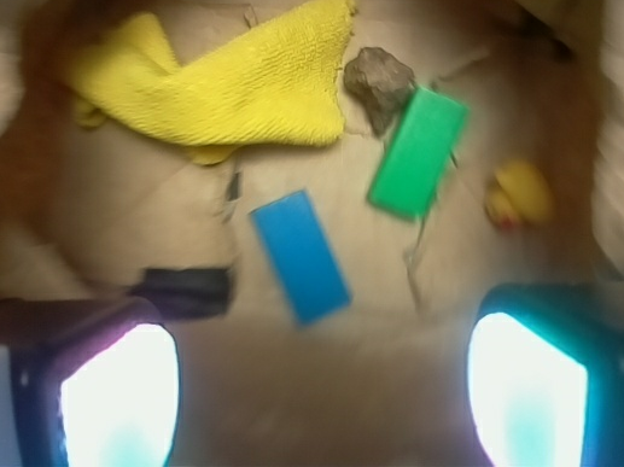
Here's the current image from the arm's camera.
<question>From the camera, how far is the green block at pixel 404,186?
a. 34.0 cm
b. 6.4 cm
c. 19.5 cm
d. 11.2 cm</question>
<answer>c</answer>
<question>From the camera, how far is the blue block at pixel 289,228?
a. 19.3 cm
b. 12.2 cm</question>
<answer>a</answer>
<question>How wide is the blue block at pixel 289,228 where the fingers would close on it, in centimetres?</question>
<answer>2.9 cm</answer>
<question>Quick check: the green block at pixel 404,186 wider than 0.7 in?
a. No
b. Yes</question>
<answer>b</answer>
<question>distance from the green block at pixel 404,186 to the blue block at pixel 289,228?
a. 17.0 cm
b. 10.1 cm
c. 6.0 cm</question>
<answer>c</answer>
